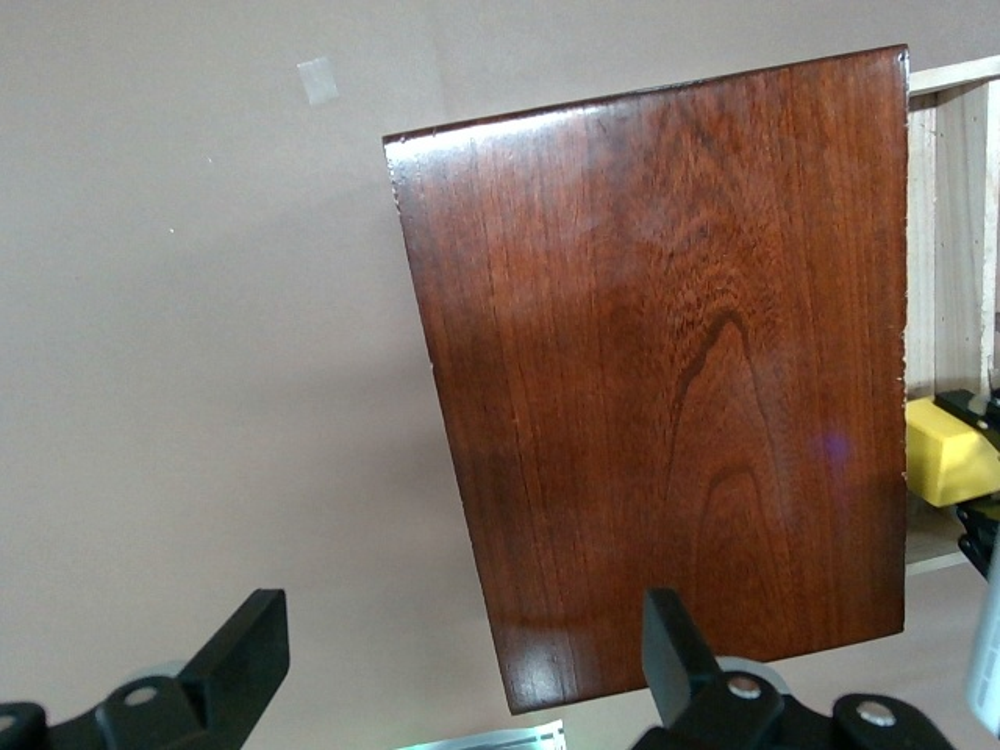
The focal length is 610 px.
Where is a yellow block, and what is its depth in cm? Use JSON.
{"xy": [953, 464], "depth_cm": 37.5}
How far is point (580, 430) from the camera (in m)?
0.33
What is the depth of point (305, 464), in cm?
53.9
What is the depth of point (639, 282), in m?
0.31
